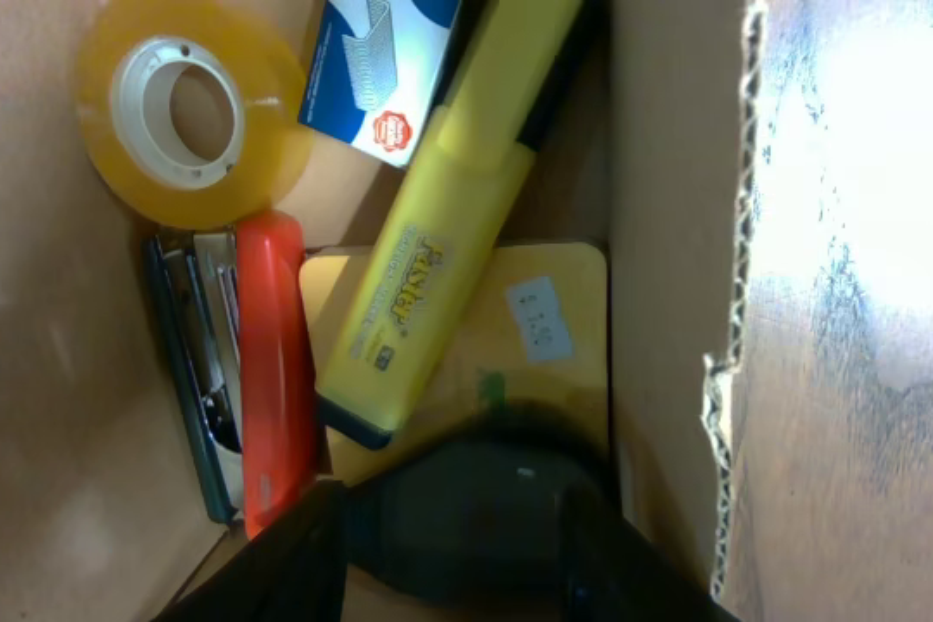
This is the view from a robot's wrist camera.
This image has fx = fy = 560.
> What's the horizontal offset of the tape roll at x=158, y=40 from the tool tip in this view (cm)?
left: 6.8 centimeters
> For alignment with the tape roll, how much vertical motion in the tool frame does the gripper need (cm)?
up: 7.2 centimeters
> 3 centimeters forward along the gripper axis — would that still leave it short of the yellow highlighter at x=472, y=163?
yes
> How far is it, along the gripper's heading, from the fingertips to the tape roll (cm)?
7.5 centimeters
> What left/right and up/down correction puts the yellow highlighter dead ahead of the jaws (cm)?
right: 0.6 centimeters and up: 4.7 centimeters
